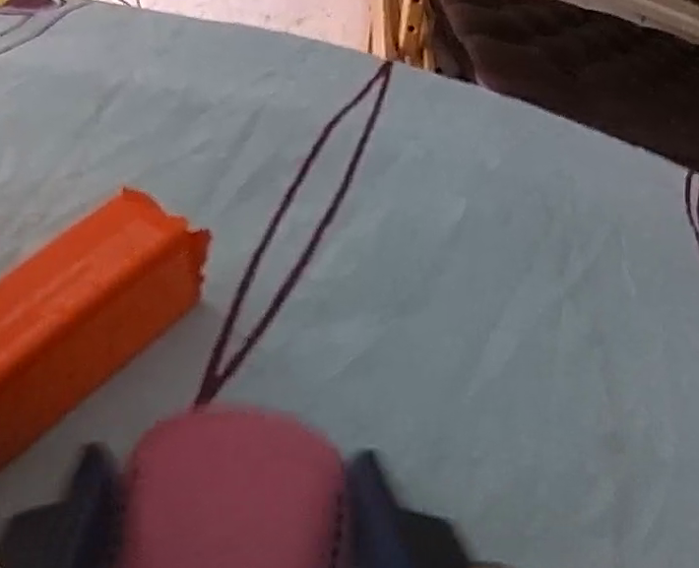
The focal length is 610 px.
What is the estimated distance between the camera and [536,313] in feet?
0.547

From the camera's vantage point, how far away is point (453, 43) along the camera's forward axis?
951 mm

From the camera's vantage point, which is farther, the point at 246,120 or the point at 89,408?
the point at 246,120

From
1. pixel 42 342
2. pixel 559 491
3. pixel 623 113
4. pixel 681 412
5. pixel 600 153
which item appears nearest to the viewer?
pixel 42 342

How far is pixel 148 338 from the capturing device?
0.457 feet

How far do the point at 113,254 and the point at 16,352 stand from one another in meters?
0.032

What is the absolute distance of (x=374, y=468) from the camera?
109 mm

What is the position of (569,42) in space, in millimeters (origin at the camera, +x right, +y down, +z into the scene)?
(402, -419, 963)

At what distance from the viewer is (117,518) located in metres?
0.098

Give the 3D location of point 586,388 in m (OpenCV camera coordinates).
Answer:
(0.064, 0.026, 0.153)

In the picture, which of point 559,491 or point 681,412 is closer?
point 559,491

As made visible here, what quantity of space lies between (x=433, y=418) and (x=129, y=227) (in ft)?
0.275

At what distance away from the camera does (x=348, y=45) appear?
1488 mm

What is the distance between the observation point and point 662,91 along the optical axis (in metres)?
0.924

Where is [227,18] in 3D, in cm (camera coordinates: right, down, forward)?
(-28.9, -69.4, 145.1)

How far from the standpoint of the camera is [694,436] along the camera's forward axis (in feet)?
0.486

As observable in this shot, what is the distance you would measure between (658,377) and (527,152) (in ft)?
0.316

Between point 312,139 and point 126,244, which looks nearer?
point 126,244

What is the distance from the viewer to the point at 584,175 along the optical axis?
0.214m

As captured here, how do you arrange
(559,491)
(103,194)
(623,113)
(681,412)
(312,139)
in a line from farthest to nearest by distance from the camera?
1. (623,113)
2. (312,139)
3. (103,194)
4. (681,412)
5. (559,491)

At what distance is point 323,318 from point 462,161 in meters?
0.086

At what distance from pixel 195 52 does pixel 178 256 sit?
0.133 metres

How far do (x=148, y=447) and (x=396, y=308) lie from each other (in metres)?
0.076
